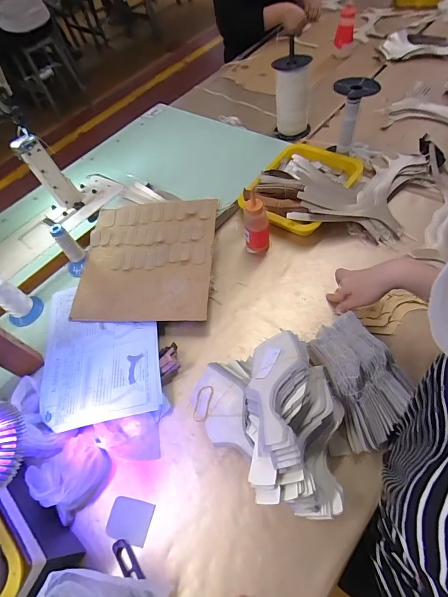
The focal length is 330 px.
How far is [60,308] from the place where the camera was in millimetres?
666

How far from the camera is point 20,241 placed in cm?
80.8

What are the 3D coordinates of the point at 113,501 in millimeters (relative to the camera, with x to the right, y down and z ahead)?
(-163, 299, 492)

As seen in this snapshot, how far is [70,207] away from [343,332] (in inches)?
26.93

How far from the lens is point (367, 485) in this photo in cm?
45.4

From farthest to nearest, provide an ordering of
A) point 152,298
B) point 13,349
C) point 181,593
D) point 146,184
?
point 146,184, point 152,298, point 13,349, point 181,593

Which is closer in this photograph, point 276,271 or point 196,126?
point 276,271

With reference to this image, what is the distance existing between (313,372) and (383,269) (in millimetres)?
181

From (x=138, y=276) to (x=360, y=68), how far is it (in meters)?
1.049

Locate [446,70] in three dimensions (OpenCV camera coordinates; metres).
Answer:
(0.622, -0.638, 0.935)

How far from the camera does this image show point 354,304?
1.729ft

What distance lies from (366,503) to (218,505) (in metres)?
0.200

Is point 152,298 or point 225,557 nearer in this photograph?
point 225,557

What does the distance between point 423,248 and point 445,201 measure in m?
0.137

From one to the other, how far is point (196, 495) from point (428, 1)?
5.566 feet

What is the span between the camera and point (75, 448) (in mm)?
490

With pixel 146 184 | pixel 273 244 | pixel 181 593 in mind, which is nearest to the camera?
pixel 181 593

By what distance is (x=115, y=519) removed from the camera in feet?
1.568

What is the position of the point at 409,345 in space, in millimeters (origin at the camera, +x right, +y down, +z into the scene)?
(302, 77, 544)

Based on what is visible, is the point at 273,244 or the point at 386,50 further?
the point at 386,50

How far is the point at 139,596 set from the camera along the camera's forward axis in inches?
16.00

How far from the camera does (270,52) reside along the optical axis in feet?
3.923

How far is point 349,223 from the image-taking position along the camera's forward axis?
682 millimetres
